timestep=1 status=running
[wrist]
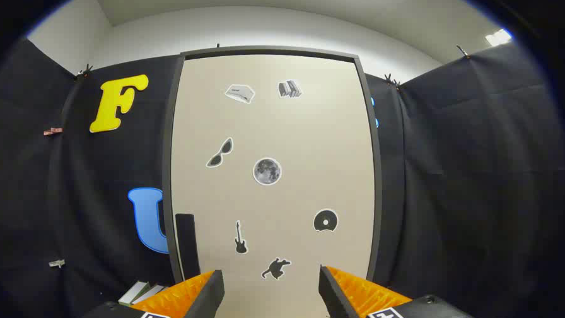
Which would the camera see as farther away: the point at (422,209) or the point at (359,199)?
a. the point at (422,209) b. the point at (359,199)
a
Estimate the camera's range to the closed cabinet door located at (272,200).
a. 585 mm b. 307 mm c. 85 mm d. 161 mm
b
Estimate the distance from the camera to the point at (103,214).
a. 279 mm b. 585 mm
b
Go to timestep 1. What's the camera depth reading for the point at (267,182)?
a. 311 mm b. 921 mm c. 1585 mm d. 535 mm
a
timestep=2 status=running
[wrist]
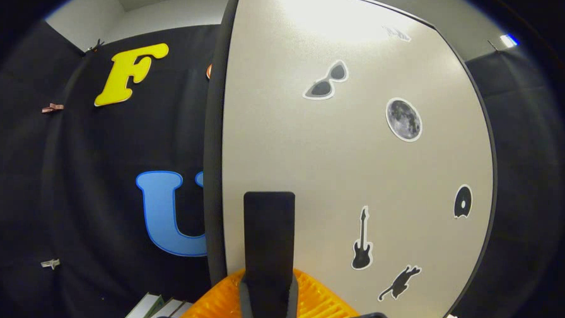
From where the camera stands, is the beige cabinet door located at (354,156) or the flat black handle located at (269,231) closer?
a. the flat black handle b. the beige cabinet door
a
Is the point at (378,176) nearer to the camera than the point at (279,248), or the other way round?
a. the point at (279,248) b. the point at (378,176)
a
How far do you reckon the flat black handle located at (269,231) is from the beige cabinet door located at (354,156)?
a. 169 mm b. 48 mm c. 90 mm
c
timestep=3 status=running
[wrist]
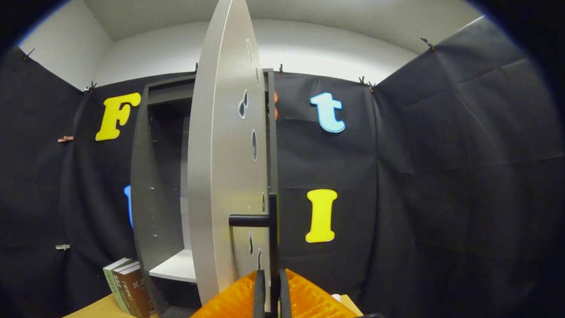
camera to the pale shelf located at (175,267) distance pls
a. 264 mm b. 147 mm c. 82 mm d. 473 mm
d
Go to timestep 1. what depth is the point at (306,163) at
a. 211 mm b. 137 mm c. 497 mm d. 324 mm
d
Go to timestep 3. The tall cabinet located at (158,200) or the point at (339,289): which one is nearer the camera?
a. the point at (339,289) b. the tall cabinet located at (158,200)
b
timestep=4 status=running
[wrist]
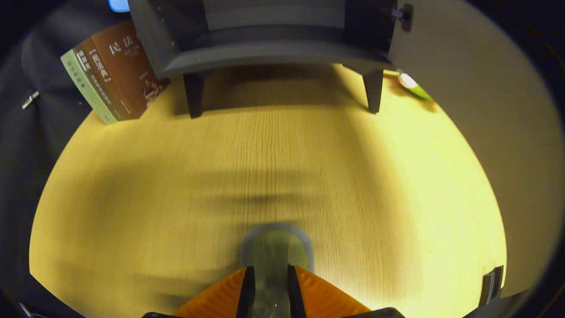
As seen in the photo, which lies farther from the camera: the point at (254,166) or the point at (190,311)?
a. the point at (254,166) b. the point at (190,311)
a
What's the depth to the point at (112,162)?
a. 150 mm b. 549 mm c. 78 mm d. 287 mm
d
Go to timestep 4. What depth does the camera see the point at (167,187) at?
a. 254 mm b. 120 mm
a
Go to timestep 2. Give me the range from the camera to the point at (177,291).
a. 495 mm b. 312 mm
a
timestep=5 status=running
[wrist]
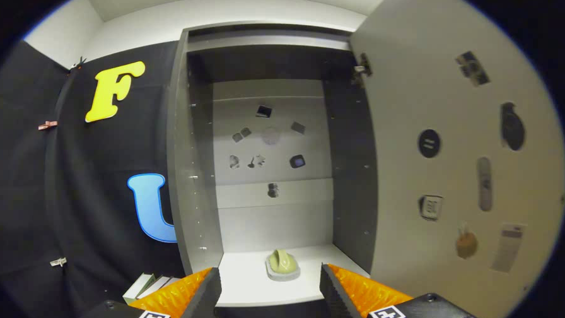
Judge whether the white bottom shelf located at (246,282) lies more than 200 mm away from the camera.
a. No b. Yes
b
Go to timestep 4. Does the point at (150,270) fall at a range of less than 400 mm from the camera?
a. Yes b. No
a
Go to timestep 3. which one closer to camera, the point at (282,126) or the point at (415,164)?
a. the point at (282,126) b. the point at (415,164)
b
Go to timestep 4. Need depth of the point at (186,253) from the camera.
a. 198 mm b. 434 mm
a
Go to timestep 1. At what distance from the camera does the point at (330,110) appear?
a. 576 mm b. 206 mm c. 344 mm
c
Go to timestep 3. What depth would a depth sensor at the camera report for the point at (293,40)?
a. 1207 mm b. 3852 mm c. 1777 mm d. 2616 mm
a
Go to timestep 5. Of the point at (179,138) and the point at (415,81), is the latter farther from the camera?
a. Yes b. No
b
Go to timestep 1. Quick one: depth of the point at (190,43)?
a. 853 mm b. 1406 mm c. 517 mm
a
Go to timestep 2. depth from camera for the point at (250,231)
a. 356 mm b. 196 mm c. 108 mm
c
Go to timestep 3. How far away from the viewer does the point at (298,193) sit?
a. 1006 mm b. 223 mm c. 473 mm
a
